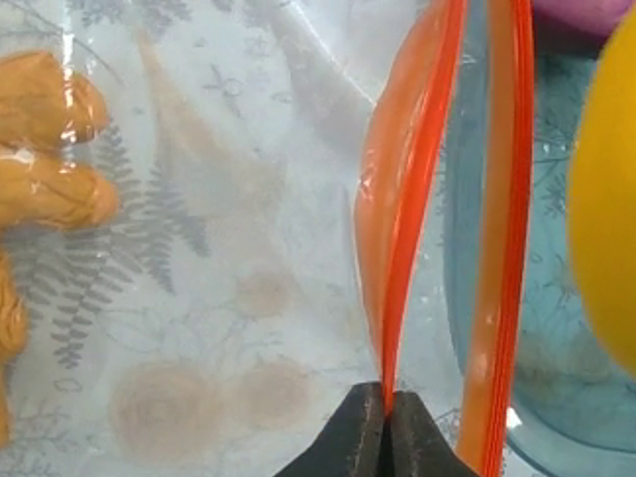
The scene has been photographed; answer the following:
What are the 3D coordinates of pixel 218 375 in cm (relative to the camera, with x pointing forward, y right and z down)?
(29.8, -3.8, 5.3)

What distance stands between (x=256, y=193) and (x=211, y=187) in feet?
0.056

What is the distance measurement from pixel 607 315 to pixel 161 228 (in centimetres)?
19.5

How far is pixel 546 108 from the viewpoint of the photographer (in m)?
0.331

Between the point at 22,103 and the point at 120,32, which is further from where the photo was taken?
the point at 120,32

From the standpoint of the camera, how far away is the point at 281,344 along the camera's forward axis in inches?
11.95

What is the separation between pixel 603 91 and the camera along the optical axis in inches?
5.01

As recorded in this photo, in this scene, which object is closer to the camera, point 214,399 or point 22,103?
point 22,103

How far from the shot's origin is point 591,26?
0.871ft

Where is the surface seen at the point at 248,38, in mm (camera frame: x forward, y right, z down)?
(303, -25, -75)

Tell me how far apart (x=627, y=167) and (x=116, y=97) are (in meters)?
0.214

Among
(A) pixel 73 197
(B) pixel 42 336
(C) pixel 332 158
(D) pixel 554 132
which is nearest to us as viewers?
(A) pixel 73 197

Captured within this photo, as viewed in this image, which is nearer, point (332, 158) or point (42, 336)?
point (42, 336)

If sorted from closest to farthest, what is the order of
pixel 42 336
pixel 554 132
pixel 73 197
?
pixel 73 197
pixel 42 336
pixel 554 132

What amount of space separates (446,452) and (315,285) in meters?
0.205

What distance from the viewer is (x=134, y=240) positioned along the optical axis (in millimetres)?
292

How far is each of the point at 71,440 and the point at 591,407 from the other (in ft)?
0.722

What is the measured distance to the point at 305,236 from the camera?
30.6 centimetres

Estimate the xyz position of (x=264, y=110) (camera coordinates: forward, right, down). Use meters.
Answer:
(0.303, -0.020, -0.048)

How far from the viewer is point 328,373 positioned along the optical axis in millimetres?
307

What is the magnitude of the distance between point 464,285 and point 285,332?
0.077 m

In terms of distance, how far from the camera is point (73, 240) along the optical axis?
28.7cm

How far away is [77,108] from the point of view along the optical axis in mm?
264
